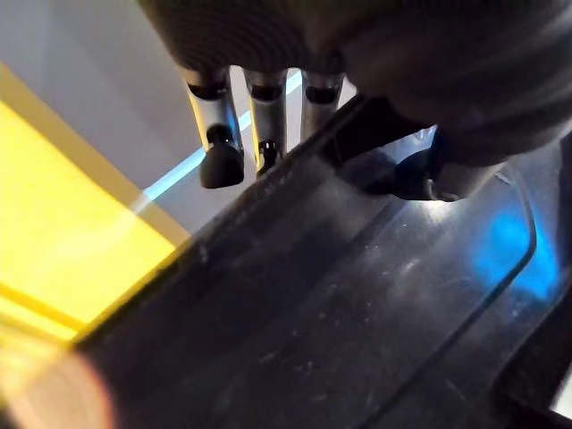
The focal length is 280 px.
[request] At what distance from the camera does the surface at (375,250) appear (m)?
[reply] About 0.115 m.
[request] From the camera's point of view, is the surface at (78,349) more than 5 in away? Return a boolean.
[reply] False
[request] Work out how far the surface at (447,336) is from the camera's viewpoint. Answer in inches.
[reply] About 5.3 in.
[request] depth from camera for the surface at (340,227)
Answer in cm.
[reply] About 10.8 cm.
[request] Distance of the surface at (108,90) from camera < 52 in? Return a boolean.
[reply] True
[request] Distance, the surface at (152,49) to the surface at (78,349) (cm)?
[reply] About 79.7 cm.
